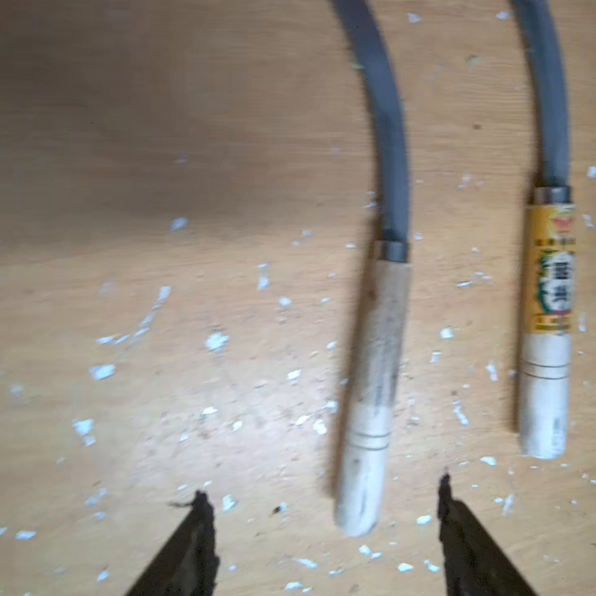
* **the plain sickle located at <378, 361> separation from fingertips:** 10.1 cm
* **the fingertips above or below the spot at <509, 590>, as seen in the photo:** above
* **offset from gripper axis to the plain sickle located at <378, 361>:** right by 2.7 cm, down by 2.7 cm
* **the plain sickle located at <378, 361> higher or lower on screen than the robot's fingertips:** higher
